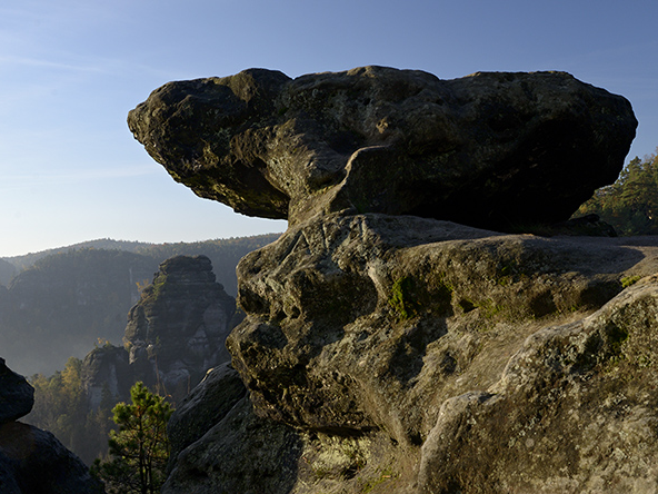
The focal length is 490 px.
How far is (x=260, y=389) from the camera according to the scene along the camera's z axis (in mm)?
11267

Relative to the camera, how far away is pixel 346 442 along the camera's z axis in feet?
31.8

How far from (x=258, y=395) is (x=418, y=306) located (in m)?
5.07

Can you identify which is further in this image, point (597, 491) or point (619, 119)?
point (619, 119)

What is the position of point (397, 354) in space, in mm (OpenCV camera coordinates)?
(1156, 1813, 8273)

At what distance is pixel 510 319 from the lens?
292 inches

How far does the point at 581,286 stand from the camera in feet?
22.3

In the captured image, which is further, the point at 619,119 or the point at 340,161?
the point at 619,119

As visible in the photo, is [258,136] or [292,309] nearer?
[292,309]

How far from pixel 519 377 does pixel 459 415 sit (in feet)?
2.73

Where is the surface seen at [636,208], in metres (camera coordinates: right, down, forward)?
(37.57, -4.69, 59.39)

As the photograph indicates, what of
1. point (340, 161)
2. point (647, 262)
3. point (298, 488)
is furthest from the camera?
point (340, 161)

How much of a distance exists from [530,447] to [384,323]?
3.94 m

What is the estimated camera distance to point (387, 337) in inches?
341

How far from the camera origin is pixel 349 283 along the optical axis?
31.3ft

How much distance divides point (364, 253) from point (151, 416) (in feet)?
45.8

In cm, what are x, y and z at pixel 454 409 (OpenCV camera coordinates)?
(151, 196, 590)

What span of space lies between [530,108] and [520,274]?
833 centimetres

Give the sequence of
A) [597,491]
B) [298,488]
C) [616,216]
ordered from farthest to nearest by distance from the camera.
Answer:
1. [616,216]
2. [298,488]
3. [597,491]

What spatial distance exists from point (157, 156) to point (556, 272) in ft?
43.8

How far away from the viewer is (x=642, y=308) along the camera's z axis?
519 cm

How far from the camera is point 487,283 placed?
7.82m

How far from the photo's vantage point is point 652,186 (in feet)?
198
